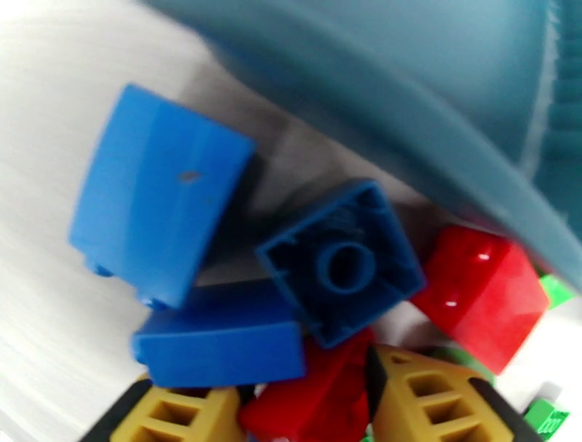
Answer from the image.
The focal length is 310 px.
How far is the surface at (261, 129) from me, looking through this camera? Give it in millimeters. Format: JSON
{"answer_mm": 86}

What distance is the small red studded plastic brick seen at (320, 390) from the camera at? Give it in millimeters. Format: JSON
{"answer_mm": 66}

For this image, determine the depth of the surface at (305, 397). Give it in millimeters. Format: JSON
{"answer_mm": 64}

